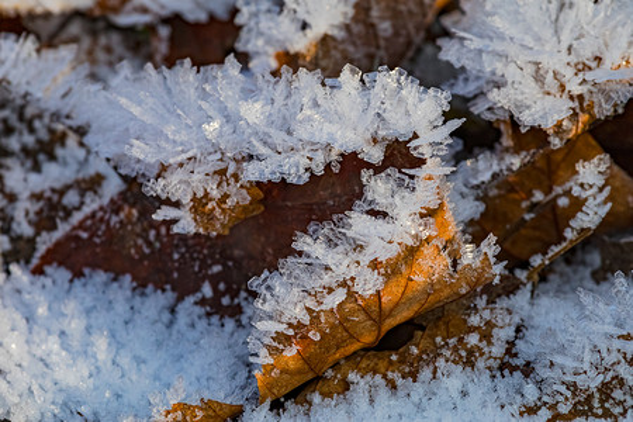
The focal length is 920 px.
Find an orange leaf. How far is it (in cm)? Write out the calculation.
Location: (372, 312)
Edges: (259, 380), (487, 253)
Apparent size = sqrt((487 - 259)**2 + (380 - 253)**2) = 261 px
Real size ~ 4.1 cm
Depth = focal length * real size / apparent size = 920 * 4.1 / 261 = 14.5 cm
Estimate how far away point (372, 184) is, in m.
0.14
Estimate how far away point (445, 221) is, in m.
0.14
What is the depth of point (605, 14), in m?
0.15
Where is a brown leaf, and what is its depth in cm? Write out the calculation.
Location: (210, 255)
Edges: (35, 272), (418, 165)
Apparent size = sqrt((418 - 35)**2 + (272 - 165)**2) = 398 px
Real size ~ 7.1 cm
Depth = focal length * real size / apparent size = 920 * 7.1 / 398 = 16.4 cm
